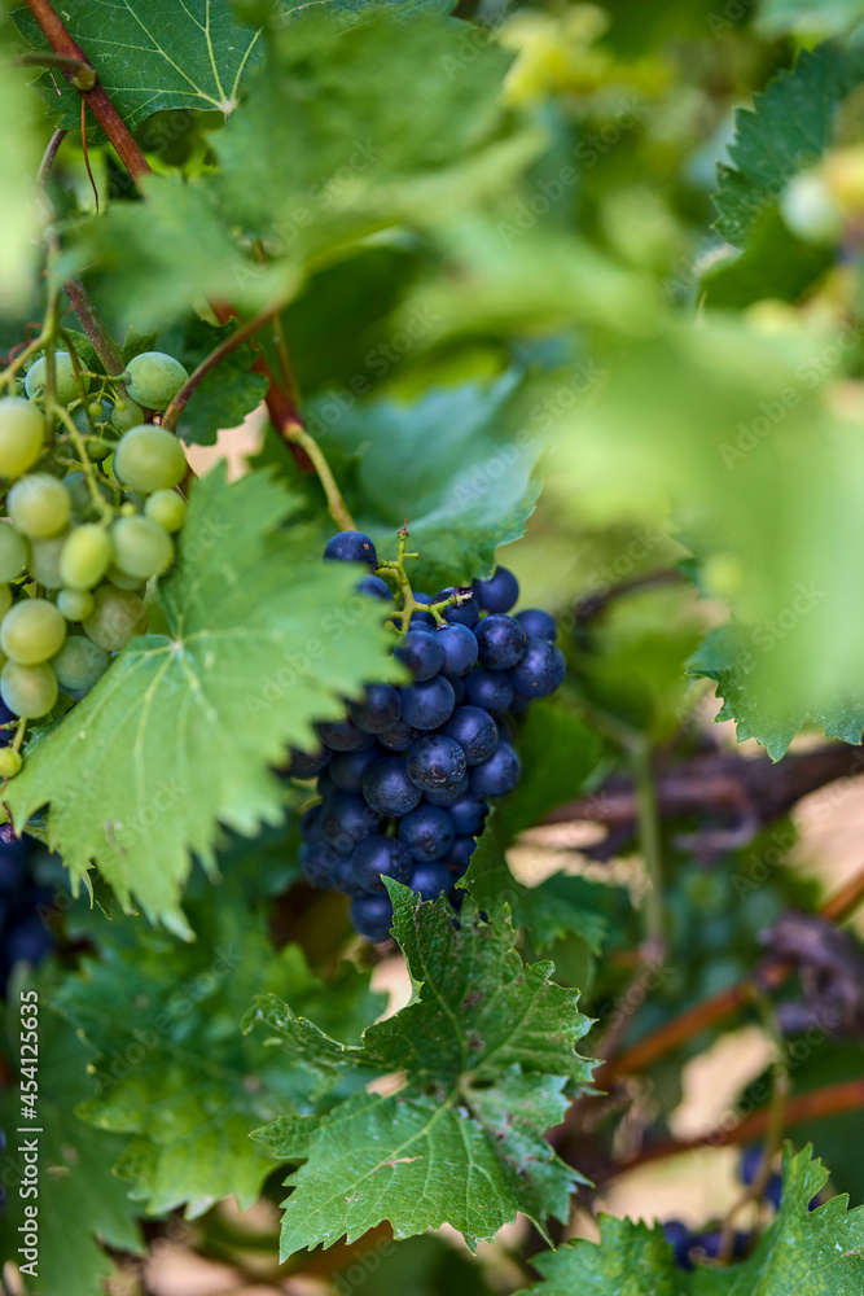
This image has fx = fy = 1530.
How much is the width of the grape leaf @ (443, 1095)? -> 9.6 centimeters
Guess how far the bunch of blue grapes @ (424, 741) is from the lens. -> 40.1 centimeters
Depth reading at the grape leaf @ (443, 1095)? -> 42.7 centimeters
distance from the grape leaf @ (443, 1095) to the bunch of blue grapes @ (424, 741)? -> 10.4 centimeters
